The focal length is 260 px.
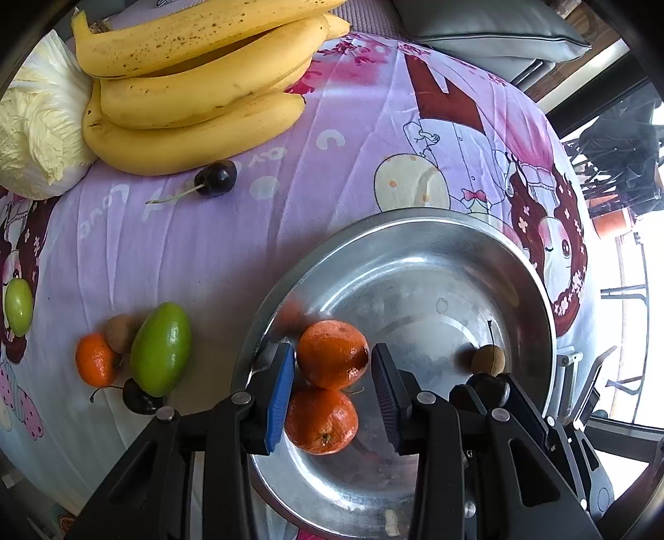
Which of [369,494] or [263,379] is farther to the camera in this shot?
[369,494]

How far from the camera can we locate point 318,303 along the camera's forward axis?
0.136 metres

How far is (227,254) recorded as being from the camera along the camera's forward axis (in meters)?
0.140

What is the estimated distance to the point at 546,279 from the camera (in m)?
0.173

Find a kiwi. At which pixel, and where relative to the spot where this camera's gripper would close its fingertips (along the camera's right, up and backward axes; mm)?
(120, 332), offset (-125, 7, 19)

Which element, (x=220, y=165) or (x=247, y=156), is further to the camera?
(x=247, y=156)

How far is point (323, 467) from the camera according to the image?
13.7 cm

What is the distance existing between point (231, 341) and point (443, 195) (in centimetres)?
17.0

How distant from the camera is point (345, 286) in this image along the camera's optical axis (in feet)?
0.469

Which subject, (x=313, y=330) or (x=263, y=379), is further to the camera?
(x=313, y=330)

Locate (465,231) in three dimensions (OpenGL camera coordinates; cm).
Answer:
(8.1, 3.3, -13.6)

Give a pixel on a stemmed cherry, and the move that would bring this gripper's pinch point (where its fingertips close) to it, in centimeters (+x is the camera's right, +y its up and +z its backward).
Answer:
(216, 177), offset (-6.6, 9.7, 0.5)

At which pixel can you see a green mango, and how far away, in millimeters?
(162, 349), 108 millimeters

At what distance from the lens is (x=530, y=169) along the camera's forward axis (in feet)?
0.614

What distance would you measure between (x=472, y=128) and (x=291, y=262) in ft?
0.698

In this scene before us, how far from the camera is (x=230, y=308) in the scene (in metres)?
0.137

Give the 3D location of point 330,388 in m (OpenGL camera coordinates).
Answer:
(0.000, -0.052, -0.122)

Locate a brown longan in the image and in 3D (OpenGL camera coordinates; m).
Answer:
(488,359), at (0.106, -0.050, -0.143)

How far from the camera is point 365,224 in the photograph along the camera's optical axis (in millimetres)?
124

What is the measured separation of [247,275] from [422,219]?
0.102 meters

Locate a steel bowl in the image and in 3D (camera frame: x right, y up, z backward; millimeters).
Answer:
(415, 216), at (45, 37, -128)

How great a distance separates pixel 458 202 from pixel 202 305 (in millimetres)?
186

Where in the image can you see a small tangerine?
[96,359]
